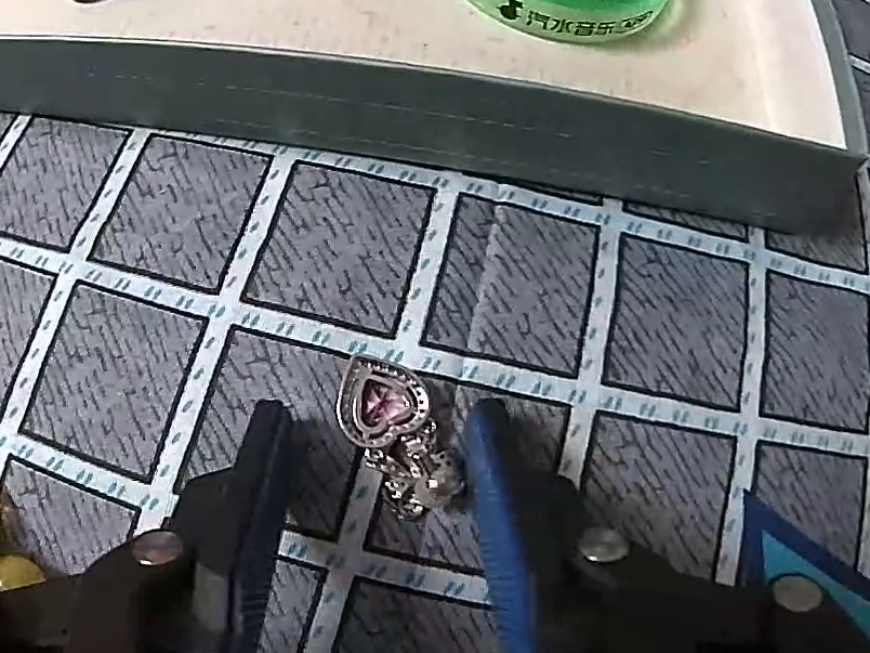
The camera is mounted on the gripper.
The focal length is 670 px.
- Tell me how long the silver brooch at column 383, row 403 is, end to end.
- 34mm
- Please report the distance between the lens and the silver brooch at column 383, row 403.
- 130mm
